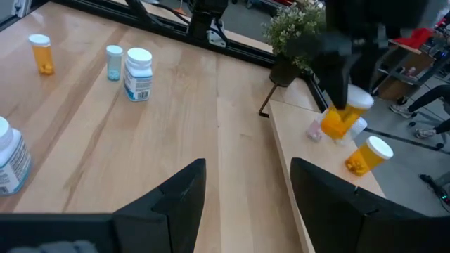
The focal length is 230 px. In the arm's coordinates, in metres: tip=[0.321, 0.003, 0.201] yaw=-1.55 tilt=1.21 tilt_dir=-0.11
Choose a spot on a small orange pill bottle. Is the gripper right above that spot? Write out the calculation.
Small orange pill bottle: at (39, 41)
Going straight down, the gripper lands: below the image
Error right in the image ≈ -0.265 m
Error up in the image ≈ 0.275 m
Image right, in the arm's axes = (cos(yaw), sin(yaw)) = (cos(-1.55), sin(-1.55)) = (0.021, -1.000)
Image up, in the arm's axes = (-sin(yaw), cos(yaw)) = (1.000, 0.021)
Move = error right × image right + error up × image up = -0.265 × (0.021, -1.000) + 0.275 × (1.000, 0.021) = (0.269, 0.271) m
New position = tip + move = (0.321, 0.003) + (0.269, 0.271) = (0.590, 0.274) m
Distance to move = √(0.269² + 0.271²) = 0.382 m
Lined up (within 0.02 m)? 0.382 ≥ 0.02, so no
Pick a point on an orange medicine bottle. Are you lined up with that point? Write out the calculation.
Orange medicine bottle: at (339, 119)
Going straight down, the gripper lands: below the image
Error right in the image ≈ 0.172 m
Error up in the image ≈ 0.165 m
Image right, in the arm's axes = (cos(yaw), sin(yaw)) = (cos(-1.55), sin(-1.55)) = (0.021, -1.000)
Image up, in the arm's axes = (-sin(yaw), cos(yaw)) = (1.000, 0.021)
Move = error right × image right + error up × image up = 0.172 × (0.021, -1.000) + 0.165 × (1.000, 0.021) = (0.169, -0.169) m
New position = tip + move = (0.321, 0.003) + (0.169, -0.169) = (0.490, -0.166) m
Distance to move = √(0.169² + (-0.169)²) = 0.239 m
Lined up (within 0.02 m)? 0.239 ≥ 0.02, so no
